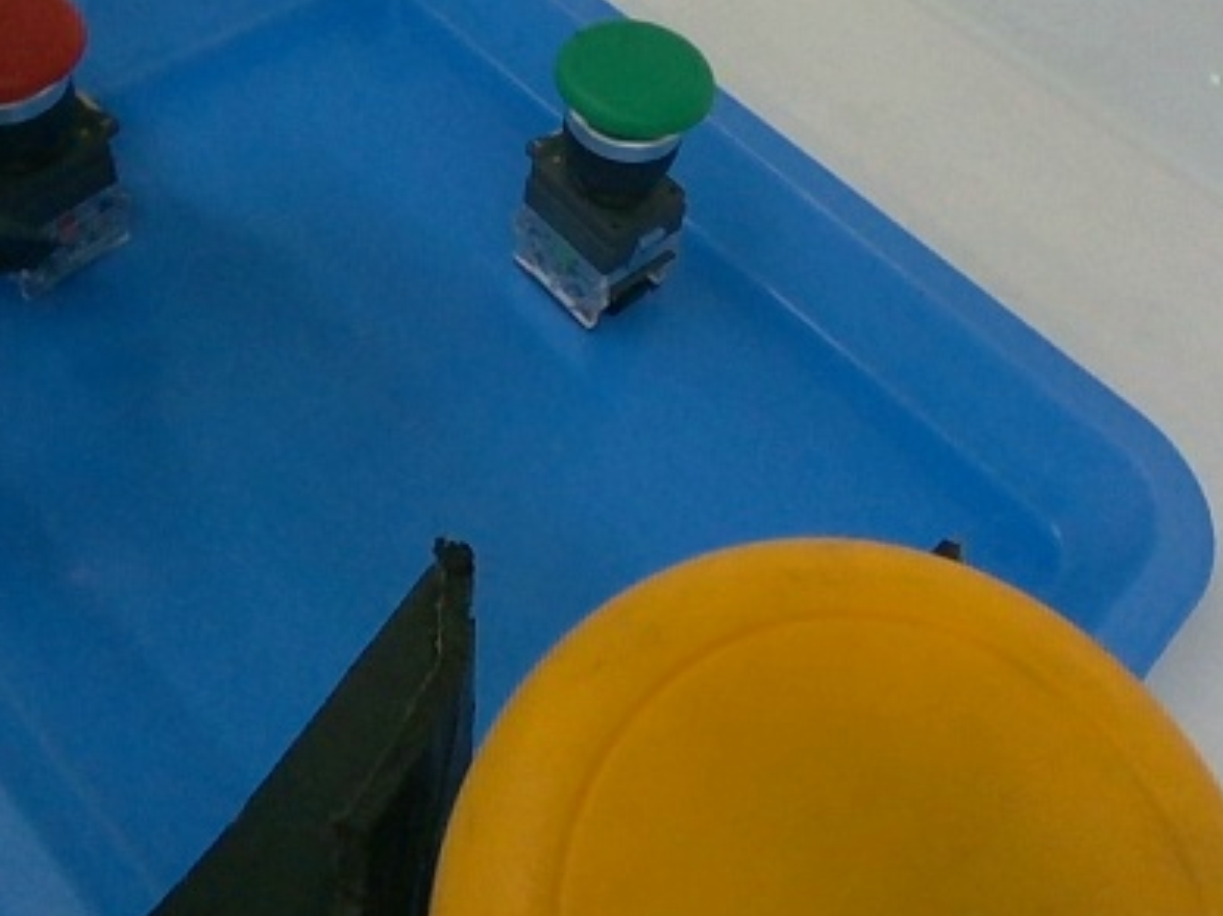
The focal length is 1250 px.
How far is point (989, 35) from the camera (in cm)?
46.4
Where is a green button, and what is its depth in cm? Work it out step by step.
Pixel: (636, 79)
Opposite edges: (558, 79), (711, 79)
Apparent span = 711 - 558 = 153 px
True span ≈ 3.6 cm
Distance = focal length · true span / apparent span = 1250 · 3.6 / 153 = 29.4 cm
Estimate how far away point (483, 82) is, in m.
0.392
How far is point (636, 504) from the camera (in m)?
0.309
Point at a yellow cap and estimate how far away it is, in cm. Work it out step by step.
Pixel: (817, 795)
Opposite edges: (461, 792), (1218, 792)
Apparent span = 1218 - 461 = 757 px
True span ≈ 4.0 cm
Distance = focal length · true span / apparent span = 1250 · 4.0 / 757 = 6.6 cm
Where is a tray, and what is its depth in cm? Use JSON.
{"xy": [82, 539], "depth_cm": 28.1}
